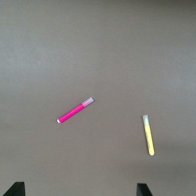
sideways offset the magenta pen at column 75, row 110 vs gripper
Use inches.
1.8 inches left
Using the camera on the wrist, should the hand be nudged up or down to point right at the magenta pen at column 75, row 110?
up
